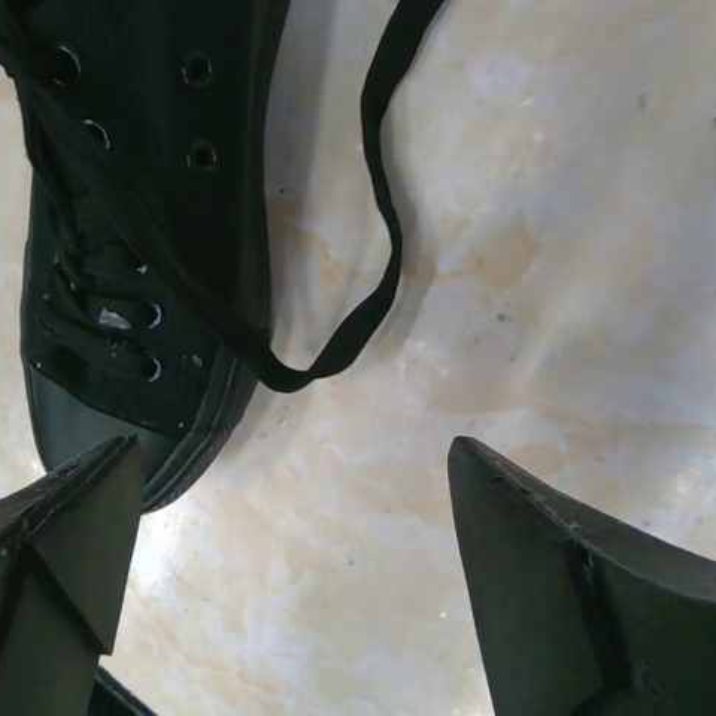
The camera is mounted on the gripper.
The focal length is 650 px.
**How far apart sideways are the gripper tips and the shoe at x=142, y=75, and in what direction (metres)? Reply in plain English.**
The off-center distance of the shoe at x=142, y=75 from the gripper centerline is 0.034 m to the left.

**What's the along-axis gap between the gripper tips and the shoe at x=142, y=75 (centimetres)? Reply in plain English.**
Along the tool axis, the shoe at x=142, y=75 sits beyond the tool tip by 6.7 cm.

